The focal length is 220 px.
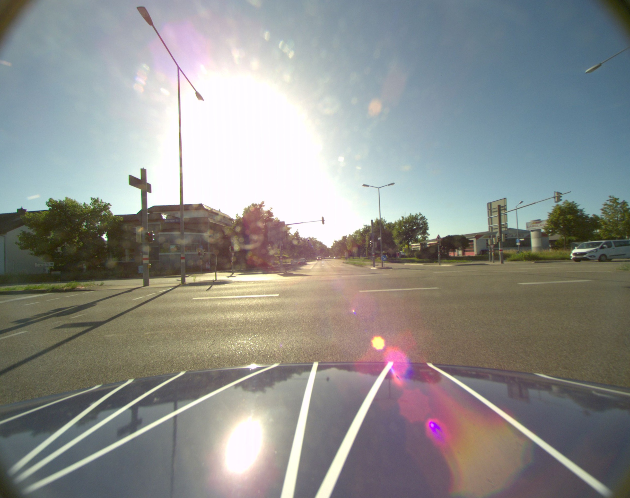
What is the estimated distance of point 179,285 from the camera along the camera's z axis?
12.9 meters

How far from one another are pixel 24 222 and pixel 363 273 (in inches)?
1868

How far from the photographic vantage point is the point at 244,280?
49.8ft

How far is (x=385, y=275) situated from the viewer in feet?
49.8

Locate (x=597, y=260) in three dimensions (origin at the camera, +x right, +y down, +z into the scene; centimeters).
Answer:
(2551, 81, 2009)

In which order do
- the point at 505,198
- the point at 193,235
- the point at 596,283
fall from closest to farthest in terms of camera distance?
1. the point at 596,283
2. the point at 505,198
3. the point at 193,235

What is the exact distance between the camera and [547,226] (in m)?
33.8

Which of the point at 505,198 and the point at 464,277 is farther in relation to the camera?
the point at 505,198

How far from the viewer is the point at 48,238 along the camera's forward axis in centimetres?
2833

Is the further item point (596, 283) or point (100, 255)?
point (100, 255)

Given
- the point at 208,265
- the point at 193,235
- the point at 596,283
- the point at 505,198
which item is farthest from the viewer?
the point at 193,235

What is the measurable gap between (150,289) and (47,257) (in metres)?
39.4

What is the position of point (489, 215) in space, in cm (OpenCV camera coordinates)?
(1959, -407, 2508)

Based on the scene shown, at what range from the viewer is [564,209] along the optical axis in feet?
109

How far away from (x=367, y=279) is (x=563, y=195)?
18.5 meters

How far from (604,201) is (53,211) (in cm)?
8026

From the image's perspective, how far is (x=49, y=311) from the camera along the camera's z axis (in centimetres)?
717

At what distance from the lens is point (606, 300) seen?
254 inches

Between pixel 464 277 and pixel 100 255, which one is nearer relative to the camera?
pixel 464 277

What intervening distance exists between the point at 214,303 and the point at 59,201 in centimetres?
3725

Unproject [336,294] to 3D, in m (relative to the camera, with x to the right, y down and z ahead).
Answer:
(0.80, 1.67, 8.65)

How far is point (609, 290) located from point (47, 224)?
155ft

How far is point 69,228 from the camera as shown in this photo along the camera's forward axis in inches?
1108
